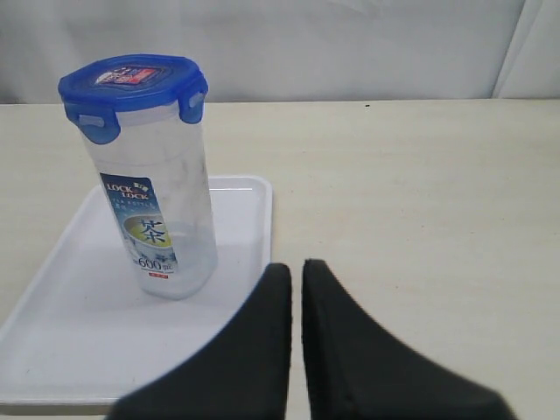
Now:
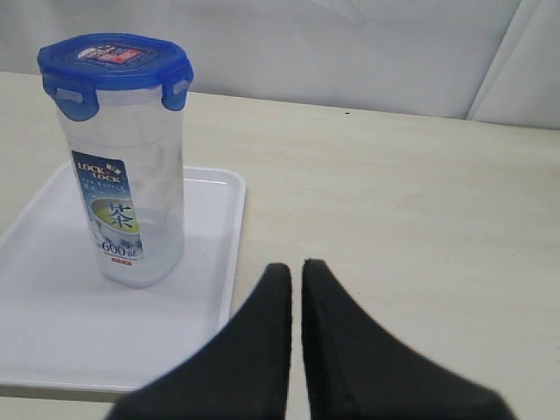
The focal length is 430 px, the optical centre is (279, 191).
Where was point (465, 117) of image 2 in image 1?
[490, 96]
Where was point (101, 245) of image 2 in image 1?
[137, 261]
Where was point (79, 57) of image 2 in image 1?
[97, 82]
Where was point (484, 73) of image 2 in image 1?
[505, 49]
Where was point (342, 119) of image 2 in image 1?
[363, 112]
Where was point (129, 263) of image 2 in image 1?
[166, 277]
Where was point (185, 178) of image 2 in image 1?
[212, 188]
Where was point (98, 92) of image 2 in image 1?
[118, 114]
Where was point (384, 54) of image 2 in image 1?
[399, 42]
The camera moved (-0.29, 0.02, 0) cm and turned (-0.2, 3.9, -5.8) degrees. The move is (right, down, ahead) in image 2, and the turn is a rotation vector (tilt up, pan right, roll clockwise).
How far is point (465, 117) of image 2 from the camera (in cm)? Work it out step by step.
Same point in image 1: (490, 96)
Lens distortion: small
With the camera's turn undone = (490, 96) rotated by (0.2, -3.9, 5.8) degrees = (463, 117)
Parallax in x = 463 - 465 = -2 px, too small to triangulate
Depth: about 68.3 cm
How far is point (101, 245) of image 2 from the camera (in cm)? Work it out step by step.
Same point in image 1: (137, 261)
Lens distortion: small
With the camera's turn undone = (137, 261) rotated by (0.2, -3.9, 5.8) degrees = (97, 245)
Parallax in x = 97 - 101 = -4 px, too small to triangulate
Depth: about 31.8 cm
